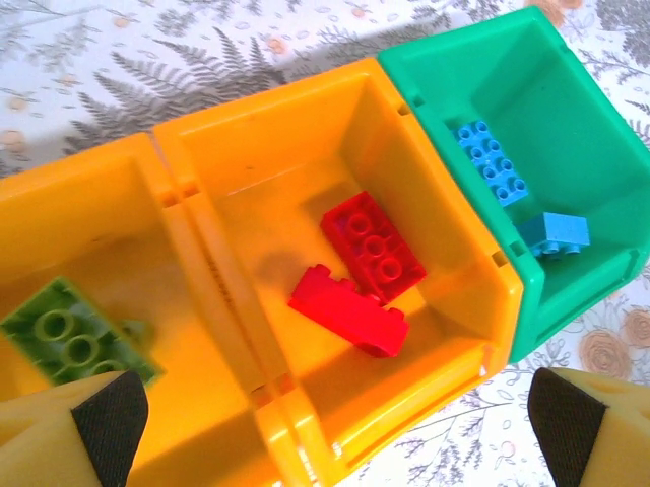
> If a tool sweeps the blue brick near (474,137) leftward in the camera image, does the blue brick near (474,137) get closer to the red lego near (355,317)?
yes
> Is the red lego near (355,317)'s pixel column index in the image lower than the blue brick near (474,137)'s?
yes
